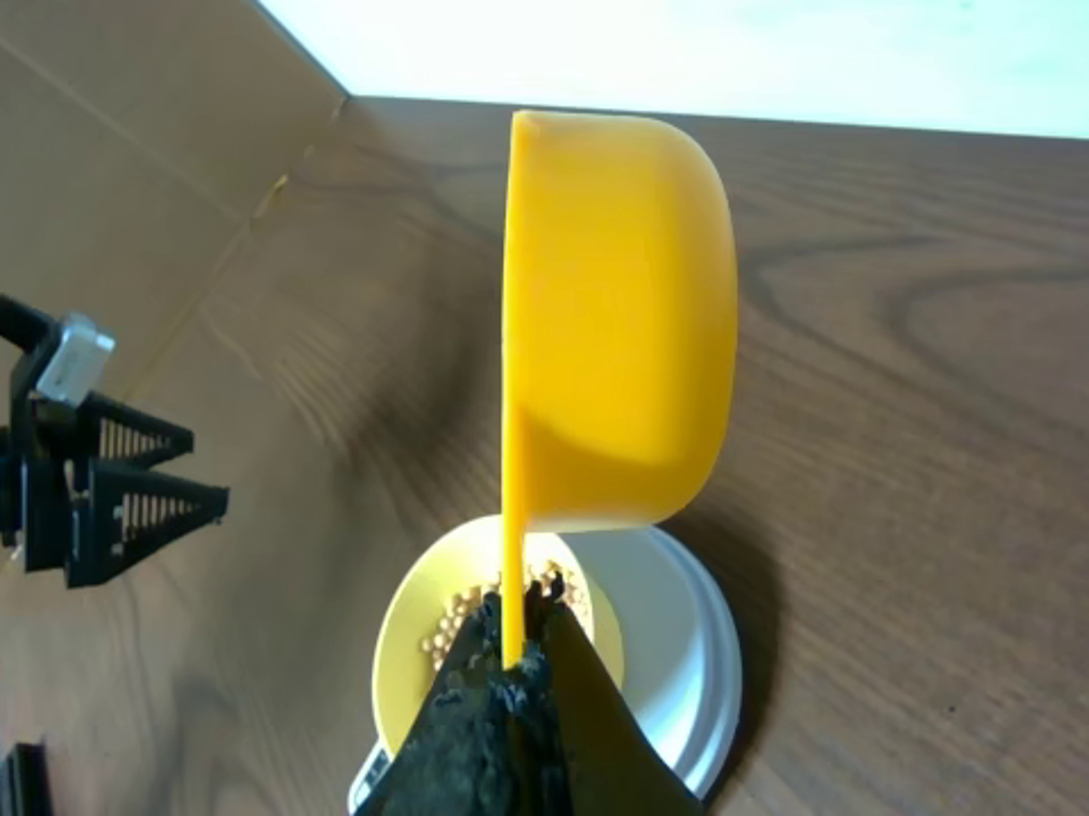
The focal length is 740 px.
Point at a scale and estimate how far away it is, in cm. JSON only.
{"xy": [677, 626], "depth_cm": 31.1}
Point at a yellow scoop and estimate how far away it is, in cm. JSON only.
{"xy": [618, 234], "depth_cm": 9.2}
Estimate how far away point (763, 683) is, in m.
0.316
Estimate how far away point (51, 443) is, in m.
0.402
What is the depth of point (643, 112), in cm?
57.3
